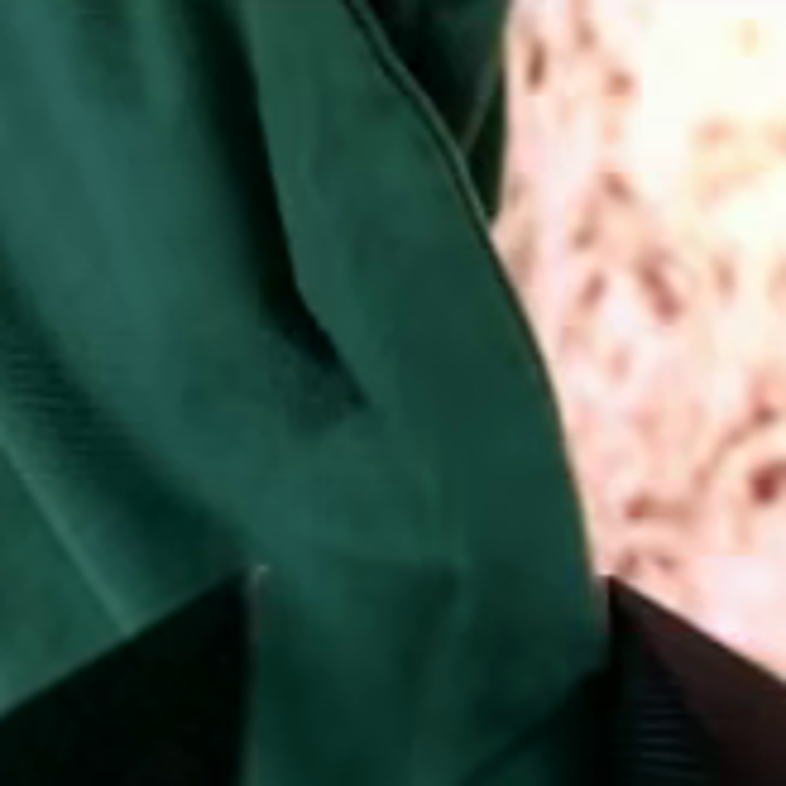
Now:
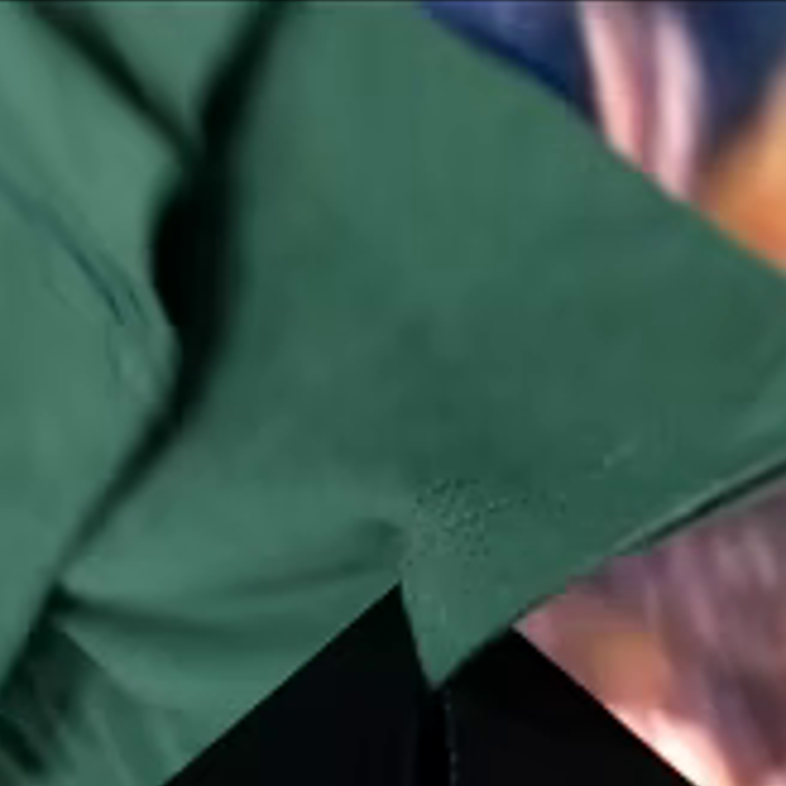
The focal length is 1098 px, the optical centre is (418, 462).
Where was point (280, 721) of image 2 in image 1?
on the gripper
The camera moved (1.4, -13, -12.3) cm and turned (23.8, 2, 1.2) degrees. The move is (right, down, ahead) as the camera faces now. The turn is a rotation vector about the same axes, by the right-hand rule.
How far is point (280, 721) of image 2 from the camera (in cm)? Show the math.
Match in image 1: it moves with the camera, so can't triangulate
Depth by eye ≈ 13.9 cm
